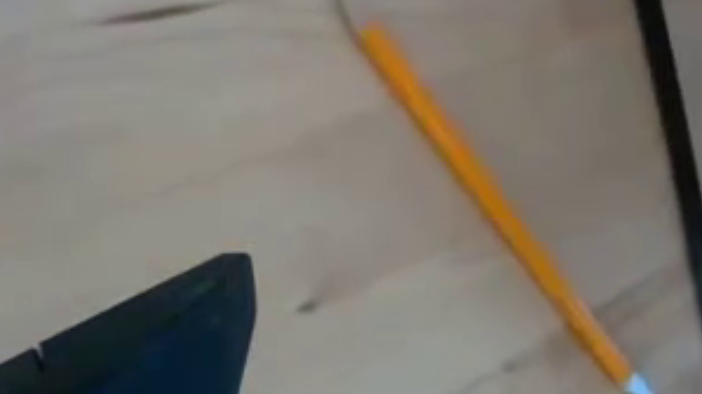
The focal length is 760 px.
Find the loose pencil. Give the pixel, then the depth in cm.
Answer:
[491, 207], 24.1 cm

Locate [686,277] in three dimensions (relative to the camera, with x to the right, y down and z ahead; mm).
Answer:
(133, 32, 287)

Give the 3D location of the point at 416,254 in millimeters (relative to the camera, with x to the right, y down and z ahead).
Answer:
(21, 18, 236)

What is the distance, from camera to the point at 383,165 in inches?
8.96

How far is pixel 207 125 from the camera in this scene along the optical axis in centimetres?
20.5

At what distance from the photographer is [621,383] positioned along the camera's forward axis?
10.77 inches

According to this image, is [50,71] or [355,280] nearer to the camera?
[50,71]

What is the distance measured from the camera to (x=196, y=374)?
93mm

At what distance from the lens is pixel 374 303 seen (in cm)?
23.2

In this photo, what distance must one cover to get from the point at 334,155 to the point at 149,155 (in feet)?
0.17

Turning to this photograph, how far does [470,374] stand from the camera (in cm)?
25.0

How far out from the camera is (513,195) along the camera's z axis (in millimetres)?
248

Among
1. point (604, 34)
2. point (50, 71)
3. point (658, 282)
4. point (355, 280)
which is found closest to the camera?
point (50, 71)

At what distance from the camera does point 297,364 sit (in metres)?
0.23

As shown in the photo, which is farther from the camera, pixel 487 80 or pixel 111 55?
pixel 487 80

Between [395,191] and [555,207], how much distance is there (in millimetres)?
62

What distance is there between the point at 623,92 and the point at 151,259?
0.17m

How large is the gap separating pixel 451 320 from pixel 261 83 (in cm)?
9.6
